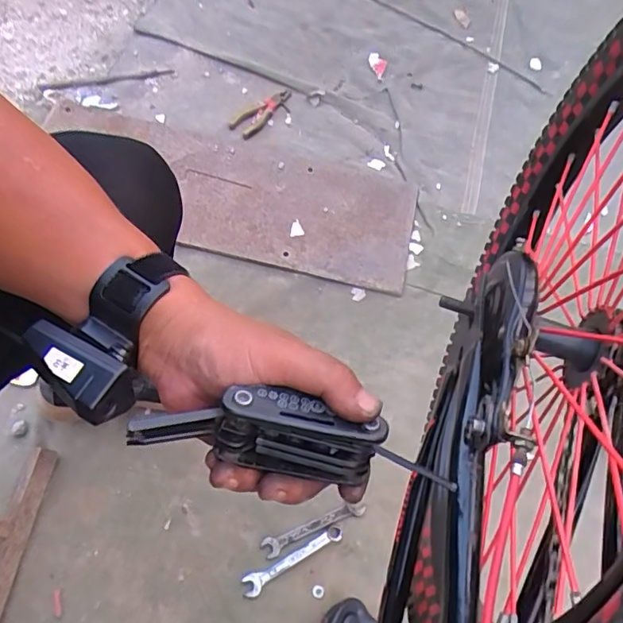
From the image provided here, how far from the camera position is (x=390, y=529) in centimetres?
75.6

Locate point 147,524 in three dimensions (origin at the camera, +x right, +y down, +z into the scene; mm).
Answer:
(-233, 302, 742)

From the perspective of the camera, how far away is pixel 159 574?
71.4 centimetres

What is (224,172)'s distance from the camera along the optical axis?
1.019 metres

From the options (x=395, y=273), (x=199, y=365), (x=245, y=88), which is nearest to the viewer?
(x=199, y=365)

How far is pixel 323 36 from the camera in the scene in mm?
1285

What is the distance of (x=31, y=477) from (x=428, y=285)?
700mm

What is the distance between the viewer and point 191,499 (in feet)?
2.490

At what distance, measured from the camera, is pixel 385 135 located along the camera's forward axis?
3.700ft

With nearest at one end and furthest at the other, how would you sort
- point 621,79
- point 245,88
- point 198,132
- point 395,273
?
point 621,79 < point 395,273 < point 198,132 < point 245,88

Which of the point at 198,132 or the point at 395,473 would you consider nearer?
the point at 395,473

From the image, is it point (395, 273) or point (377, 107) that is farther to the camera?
point (377, 107)

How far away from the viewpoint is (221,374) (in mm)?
277

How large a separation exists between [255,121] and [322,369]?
968mm

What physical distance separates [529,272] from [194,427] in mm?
246

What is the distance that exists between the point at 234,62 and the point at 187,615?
1133mm

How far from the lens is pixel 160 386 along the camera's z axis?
1.017 feet

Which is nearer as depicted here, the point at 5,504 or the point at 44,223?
the point at 44,223

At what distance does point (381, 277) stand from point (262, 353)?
69.2cm

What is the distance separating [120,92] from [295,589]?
1017 mm

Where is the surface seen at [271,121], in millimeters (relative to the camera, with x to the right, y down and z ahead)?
(-86, -408, 1119)

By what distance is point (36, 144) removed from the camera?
322 mm

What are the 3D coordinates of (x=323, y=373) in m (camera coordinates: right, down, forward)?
(0.006, 0.032, 0.269)
